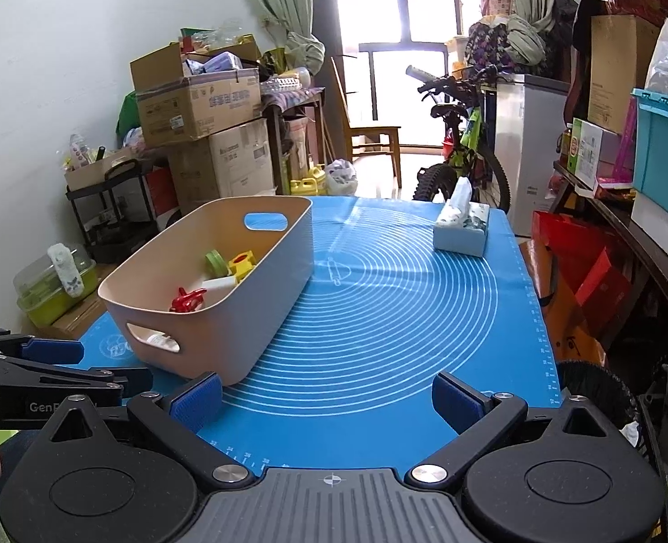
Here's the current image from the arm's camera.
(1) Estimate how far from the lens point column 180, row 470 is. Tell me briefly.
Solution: Its depth is about 5.2 centimeters.
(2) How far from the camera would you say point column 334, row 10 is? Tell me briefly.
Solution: About 203.4 centimeters.
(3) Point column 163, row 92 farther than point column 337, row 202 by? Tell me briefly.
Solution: Approximately 13.7 centimeters.
